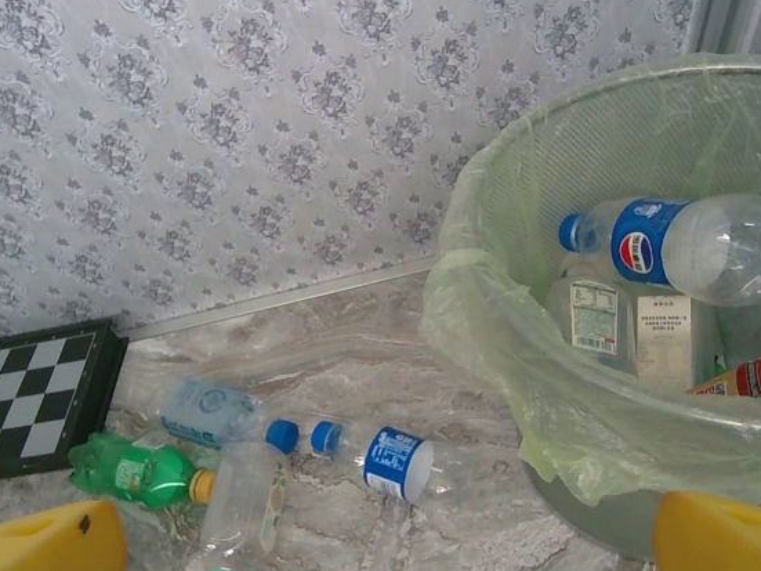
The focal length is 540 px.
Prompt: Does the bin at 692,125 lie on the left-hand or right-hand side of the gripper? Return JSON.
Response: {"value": "right"}

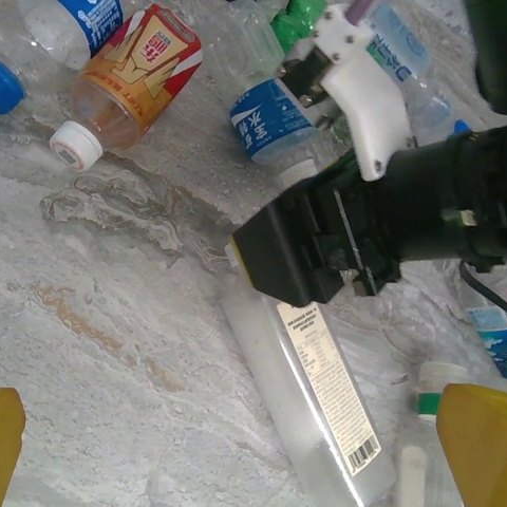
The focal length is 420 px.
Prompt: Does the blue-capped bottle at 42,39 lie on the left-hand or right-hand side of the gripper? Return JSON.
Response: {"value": "left"}

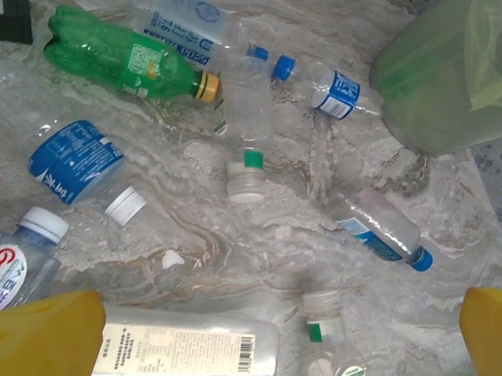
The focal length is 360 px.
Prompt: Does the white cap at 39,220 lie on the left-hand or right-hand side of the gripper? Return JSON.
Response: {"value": "left"}

